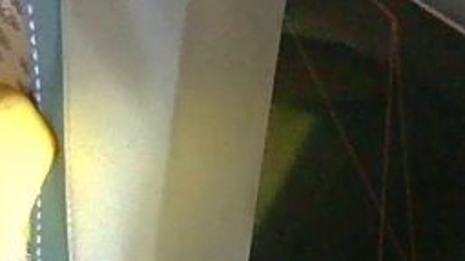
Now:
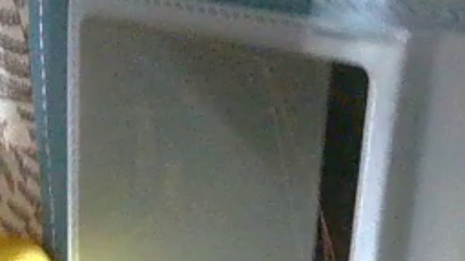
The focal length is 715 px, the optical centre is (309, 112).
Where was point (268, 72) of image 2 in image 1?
moved
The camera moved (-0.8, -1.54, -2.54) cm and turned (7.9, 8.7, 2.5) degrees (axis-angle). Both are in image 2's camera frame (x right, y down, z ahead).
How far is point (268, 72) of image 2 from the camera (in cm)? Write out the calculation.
Same point in image 1: it moved, so can't triangulate
Estimated depth ≈ 11.2 cm
